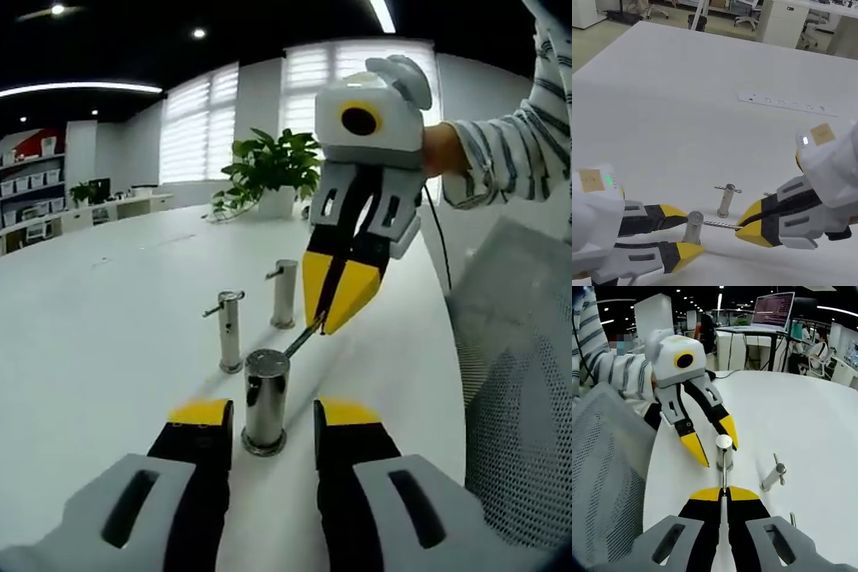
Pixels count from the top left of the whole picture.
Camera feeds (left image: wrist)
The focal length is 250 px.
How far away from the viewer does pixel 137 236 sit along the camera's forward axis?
0.60 meters

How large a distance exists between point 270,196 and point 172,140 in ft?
11.87

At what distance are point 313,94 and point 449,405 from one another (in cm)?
293.2

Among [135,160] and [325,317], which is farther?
[135,160]

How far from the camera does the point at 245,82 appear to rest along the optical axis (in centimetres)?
237.6

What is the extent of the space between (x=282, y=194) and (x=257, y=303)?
0.67 meters

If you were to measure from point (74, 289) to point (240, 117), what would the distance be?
10.230 ft

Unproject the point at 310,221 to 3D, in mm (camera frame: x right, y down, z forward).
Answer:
(18, -46, 175)

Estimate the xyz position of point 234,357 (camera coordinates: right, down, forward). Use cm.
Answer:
(-3.8, 5.4, 18.0)

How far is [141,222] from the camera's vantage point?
2.720ft

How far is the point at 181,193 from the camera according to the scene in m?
3.45

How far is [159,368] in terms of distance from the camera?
17.4cm

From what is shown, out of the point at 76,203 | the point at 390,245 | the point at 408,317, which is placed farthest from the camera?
the point at 76,203

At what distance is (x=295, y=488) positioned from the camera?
0.10 metres

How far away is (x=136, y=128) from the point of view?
360.0cm

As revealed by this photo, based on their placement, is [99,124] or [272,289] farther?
[99,124]

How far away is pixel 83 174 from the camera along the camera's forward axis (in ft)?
11.31
